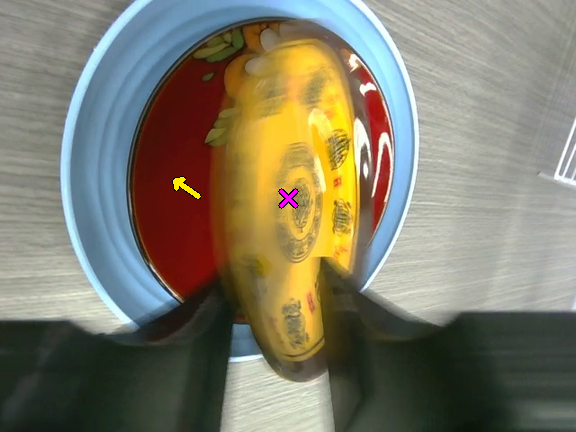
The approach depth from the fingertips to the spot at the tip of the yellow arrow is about 0.033 metres.
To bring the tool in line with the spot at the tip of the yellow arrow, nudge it left.
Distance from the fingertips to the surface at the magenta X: 0.034 metres.
